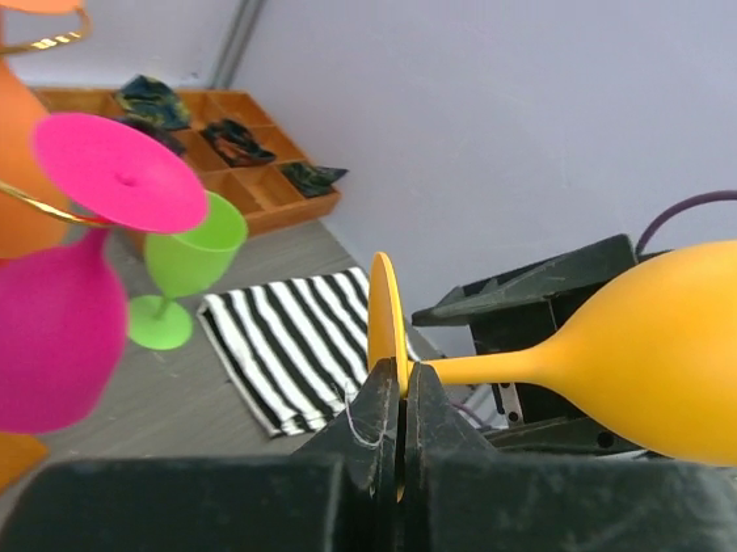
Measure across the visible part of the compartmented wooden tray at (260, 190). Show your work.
Actual size ≈ 27.5 cm
Edge pixels: (184, 91), (302, 222)
Apparent size = √((302 - 184)² + (222 - 91)²) = 176 px
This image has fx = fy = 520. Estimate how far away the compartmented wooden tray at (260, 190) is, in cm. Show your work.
Distance from the camera = focal length × actual size / apparent size = 520 × 27.5 / 176 = 81.2 cm
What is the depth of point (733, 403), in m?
0.136
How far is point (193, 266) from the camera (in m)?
0.470
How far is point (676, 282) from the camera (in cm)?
15.3
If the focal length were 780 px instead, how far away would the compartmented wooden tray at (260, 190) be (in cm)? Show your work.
Distance from the camera = focal length × actual size / apparent size = 780 × 27.5 / 176 = 121.9 cm
